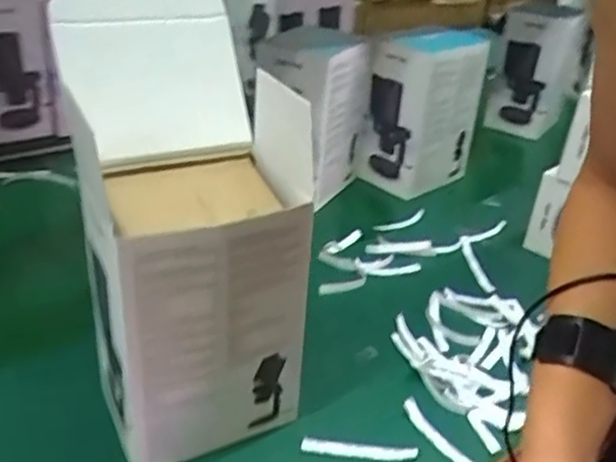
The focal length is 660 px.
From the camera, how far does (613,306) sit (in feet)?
1.43

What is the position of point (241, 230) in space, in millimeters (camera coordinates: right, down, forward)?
(-47, 0, 459)

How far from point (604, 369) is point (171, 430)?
0.33 meters

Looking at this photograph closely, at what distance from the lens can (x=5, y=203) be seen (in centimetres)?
94.6

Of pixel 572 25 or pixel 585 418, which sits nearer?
pixel 585 418

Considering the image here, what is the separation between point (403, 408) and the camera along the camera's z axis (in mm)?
627

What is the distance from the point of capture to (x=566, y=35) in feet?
3.79

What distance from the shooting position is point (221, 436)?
1.864ft

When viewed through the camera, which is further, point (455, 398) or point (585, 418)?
point (455, 398)

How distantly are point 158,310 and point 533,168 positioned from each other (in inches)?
40.87

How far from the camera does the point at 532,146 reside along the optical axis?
131.9 cm

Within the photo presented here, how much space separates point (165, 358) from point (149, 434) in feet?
0.27

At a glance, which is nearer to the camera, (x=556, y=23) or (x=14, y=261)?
(x=14, y=261)

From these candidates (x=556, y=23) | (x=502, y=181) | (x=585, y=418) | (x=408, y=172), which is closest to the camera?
(x=585, y=418)

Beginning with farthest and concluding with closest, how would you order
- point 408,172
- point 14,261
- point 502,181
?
point 502,181, point 408,172, point 14,261

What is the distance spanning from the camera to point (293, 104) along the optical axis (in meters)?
0.57

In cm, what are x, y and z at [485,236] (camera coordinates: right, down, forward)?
(24.8, 0.8, 91.6)

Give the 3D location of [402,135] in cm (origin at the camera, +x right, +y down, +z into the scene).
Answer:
(13.8, -14.1, 96.6)

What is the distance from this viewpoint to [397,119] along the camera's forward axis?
37.70 inches

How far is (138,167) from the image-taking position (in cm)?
52.0

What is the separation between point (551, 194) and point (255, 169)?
454 mm

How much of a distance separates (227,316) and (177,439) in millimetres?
129

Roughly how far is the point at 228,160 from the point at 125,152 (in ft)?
0.64
